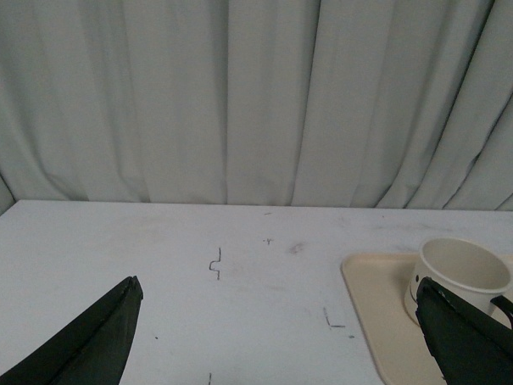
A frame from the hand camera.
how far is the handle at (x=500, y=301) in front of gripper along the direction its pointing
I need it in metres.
0.164
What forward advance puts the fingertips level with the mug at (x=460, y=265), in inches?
9.5
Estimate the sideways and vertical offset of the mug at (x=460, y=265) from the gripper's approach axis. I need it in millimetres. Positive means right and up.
(+259, -195)
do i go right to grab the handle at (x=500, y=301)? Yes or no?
yes
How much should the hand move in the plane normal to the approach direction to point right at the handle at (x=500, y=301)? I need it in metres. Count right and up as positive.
(+0.249, -0.177)
